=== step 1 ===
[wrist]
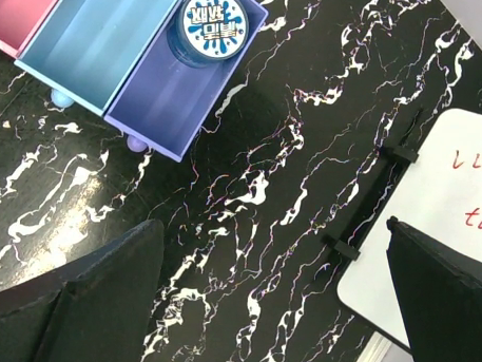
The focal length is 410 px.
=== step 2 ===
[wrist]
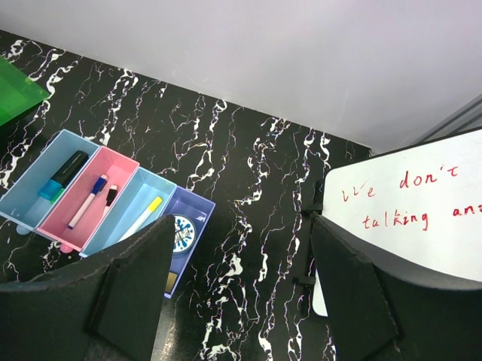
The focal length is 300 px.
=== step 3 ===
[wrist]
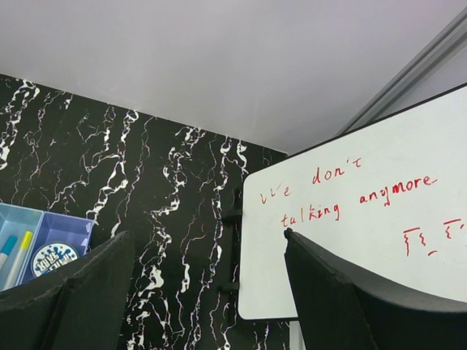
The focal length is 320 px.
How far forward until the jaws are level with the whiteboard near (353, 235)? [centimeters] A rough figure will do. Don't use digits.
Seventeen centimetres
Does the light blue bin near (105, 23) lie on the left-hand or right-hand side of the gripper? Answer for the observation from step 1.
Left
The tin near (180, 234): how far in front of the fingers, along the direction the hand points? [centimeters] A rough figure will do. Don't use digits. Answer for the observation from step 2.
Sixteen centimetres
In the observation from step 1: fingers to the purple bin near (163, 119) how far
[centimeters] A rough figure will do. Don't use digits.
Thirty-two centimetres
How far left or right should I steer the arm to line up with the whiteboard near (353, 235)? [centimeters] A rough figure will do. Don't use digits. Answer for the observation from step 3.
Right: twenty-one centimetres
